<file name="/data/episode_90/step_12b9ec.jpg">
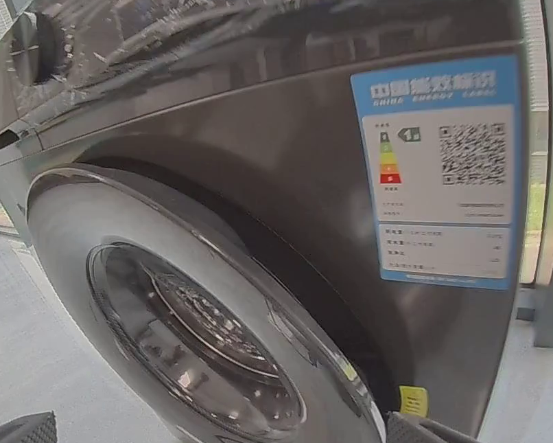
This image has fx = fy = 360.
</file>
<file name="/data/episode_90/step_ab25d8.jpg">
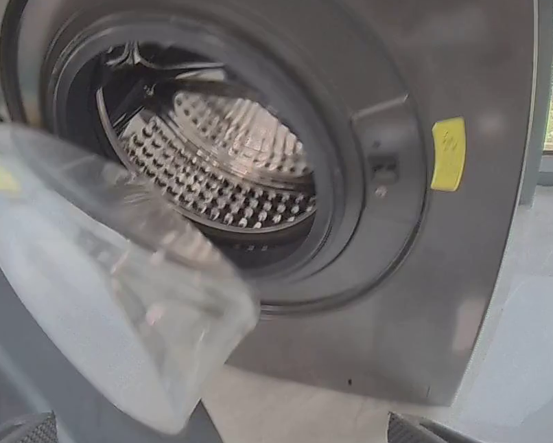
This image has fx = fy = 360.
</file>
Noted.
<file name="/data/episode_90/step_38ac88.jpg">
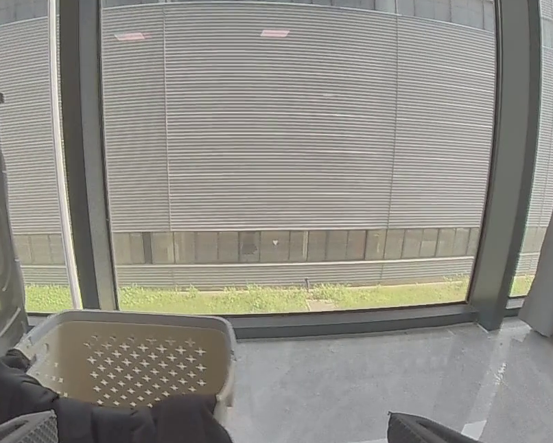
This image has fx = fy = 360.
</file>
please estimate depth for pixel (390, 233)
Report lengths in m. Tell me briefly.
Looks like 1.310 m.
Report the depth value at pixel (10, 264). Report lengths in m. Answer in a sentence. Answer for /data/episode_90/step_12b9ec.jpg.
I'd say 2.050 m.
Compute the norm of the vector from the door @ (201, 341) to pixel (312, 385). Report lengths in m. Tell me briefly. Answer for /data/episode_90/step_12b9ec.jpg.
Straight line: 0.340 m.
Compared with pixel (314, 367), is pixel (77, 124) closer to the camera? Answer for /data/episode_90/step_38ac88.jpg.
yes
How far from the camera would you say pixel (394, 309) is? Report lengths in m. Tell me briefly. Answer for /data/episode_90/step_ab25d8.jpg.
Depth: 0.370 m.
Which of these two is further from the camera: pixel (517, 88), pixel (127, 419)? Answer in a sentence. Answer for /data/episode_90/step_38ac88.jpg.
Pixel (517, 88) is further.
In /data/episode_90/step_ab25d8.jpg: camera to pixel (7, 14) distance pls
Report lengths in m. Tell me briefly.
Close to 0.237 m.
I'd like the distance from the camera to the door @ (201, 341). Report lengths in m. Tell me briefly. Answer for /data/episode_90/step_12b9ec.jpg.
Maybe 0.527 m.
